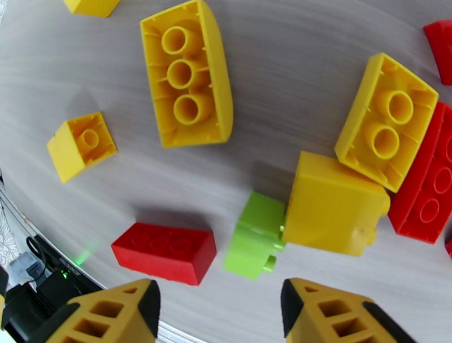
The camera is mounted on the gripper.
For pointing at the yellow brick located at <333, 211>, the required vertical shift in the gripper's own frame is up.
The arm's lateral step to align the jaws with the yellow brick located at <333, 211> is 4 cm right.
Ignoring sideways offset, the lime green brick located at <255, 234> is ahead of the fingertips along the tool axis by 2 cm.
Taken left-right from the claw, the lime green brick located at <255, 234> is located 1 cm right.
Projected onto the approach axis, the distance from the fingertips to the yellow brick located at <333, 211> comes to 1 cm.
